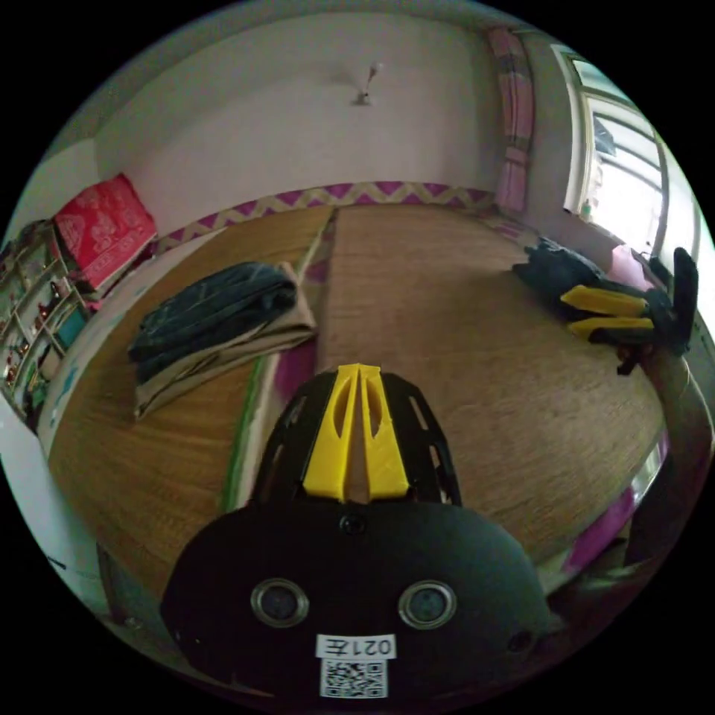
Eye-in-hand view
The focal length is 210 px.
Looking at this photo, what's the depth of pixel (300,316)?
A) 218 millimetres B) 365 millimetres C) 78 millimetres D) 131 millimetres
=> B
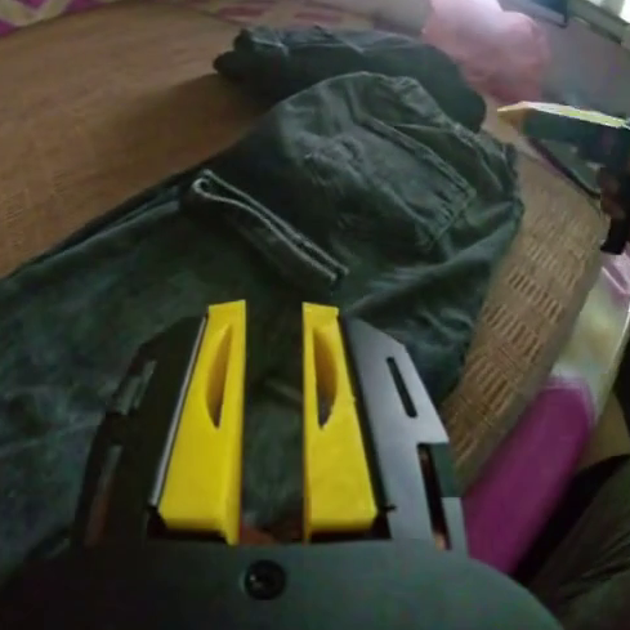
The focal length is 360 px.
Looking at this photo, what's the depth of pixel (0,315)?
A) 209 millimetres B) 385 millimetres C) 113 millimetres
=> A
